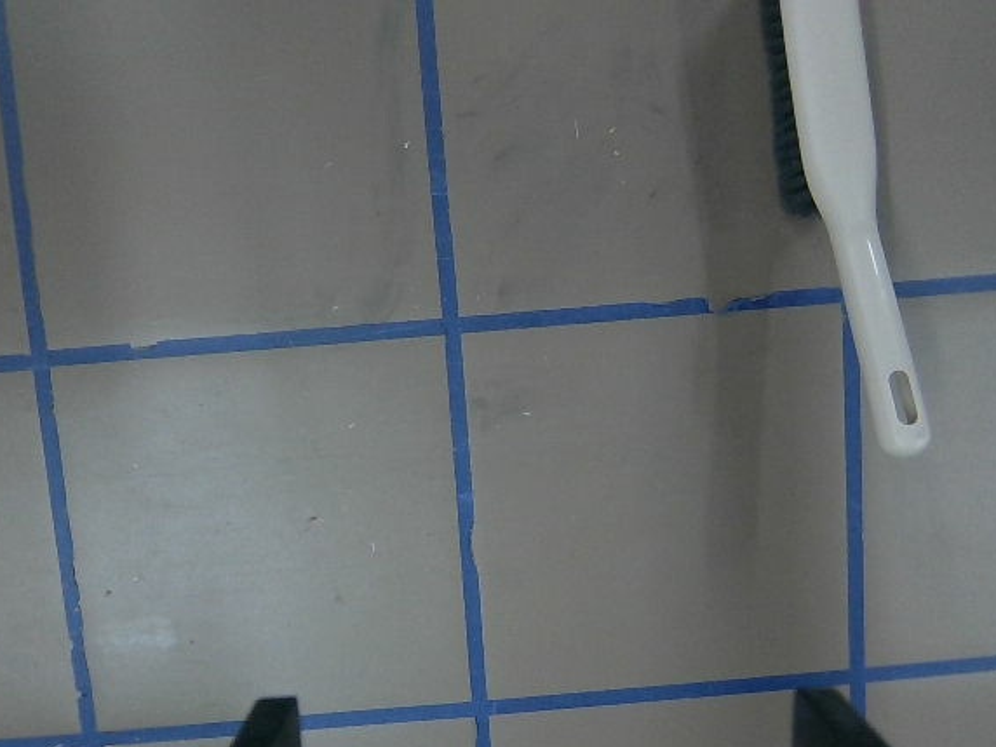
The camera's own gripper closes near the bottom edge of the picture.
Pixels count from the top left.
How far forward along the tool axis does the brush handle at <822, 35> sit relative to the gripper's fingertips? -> 0.280 meters
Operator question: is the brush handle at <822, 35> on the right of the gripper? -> Yep
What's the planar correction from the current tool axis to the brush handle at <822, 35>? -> 0.161 meters right, 0.228 meters up
